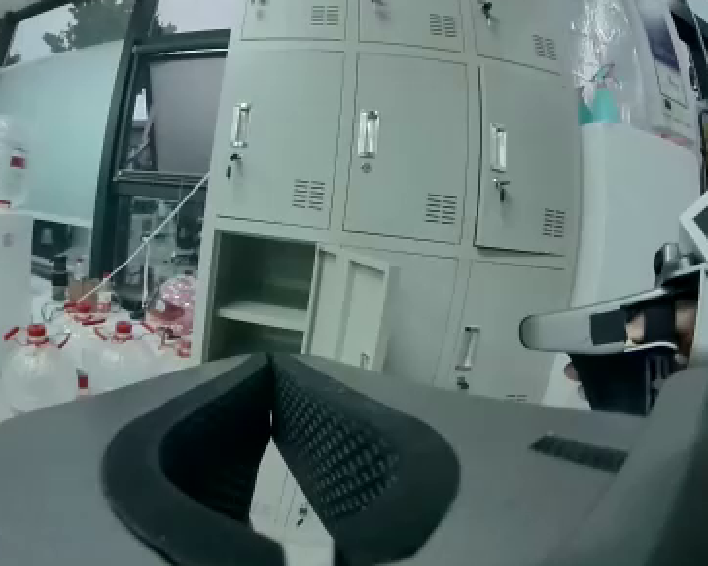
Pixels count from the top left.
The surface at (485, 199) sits 66.5 cm from the camera.
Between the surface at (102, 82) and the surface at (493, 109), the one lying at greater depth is the surface at (102, 82).
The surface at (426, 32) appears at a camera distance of 58.5 cm.
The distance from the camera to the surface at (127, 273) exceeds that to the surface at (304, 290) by 33.4 cm.
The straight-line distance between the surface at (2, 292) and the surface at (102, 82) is 142.7 cm.
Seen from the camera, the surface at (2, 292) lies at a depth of 81.3 cm.
